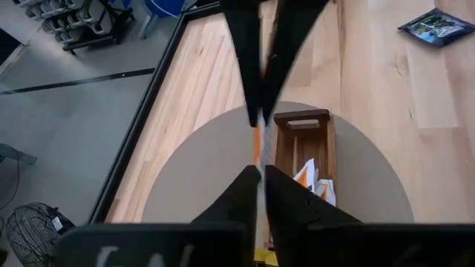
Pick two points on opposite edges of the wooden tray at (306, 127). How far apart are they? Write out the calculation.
Actual size ≈ 7.3 cm
Edge pixels: (276, 151), (335, 149)
Size in pixels = √((335 − 276)² + (151 − 149)²) = 59 px
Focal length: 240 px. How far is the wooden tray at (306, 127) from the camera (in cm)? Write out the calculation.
Distance from the camera = focal length × actual size ÷ size in pixels = 240 × 7.3 ÷ 59 = 29.7 cm
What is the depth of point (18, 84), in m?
3.257
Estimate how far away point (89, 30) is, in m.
2.710
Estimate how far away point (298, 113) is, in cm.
30.3
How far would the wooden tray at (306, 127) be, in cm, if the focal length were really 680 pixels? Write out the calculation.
Distance from the camera = focal length × actual size ÷ size in pixels = 680 × 7.3 ÷ 59 = 84.1 cm
